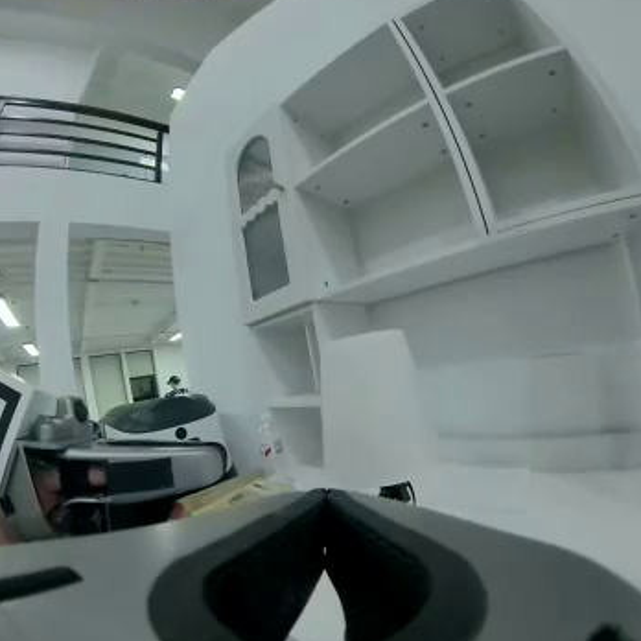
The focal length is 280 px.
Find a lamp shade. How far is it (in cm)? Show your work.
Location: (371, 409)
Opposite edges: (351, 339), (384, 483)
Size in pixels = sqrt((384 - 351)**2 + (483 - 339)**2) = 148 px
Physical size ~ 17.0 cm
Depth = focal length * physical size / size in pixels = 280 * 17.0 / 148 = 32.2 cm
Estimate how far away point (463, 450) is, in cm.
69.5
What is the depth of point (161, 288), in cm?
345.0
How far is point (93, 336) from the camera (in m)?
3.674
